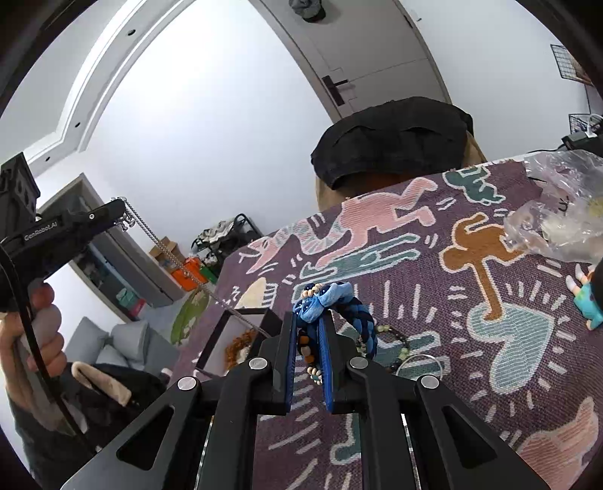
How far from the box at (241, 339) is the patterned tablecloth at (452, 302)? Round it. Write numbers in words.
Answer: One foot.
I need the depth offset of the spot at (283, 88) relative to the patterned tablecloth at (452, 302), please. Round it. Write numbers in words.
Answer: Three feet.
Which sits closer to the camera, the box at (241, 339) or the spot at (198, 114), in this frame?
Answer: The box at (241, 339).
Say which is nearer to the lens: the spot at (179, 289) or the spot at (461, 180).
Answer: The spot at (461, 180).
